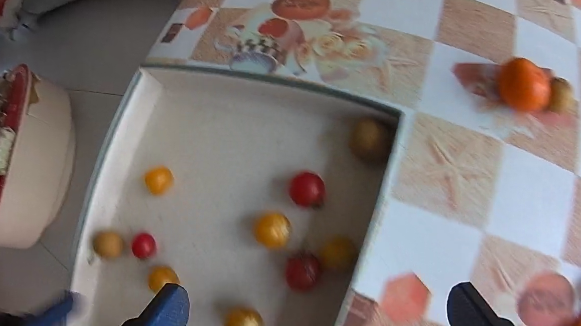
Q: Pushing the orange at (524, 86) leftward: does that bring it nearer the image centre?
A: yes
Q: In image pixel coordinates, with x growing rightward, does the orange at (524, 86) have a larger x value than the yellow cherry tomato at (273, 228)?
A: yes
